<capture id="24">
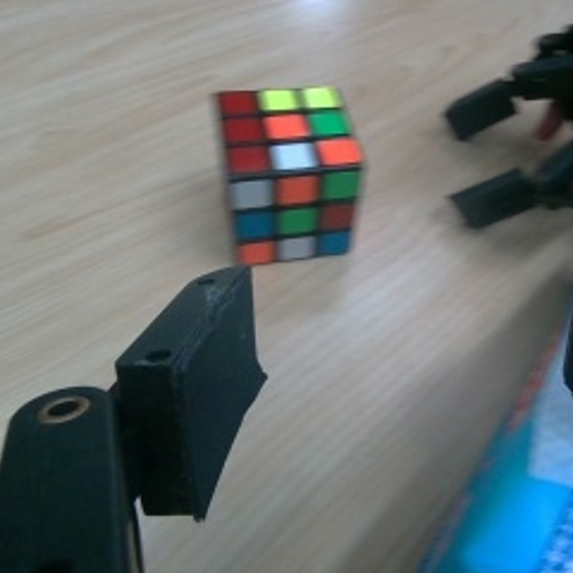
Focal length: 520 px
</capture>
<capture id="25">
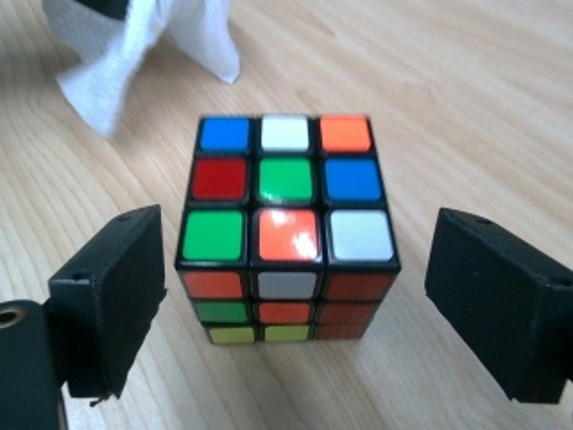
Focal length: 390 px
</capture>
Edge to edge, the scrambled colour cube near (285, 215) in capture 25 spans 52 millimeters.
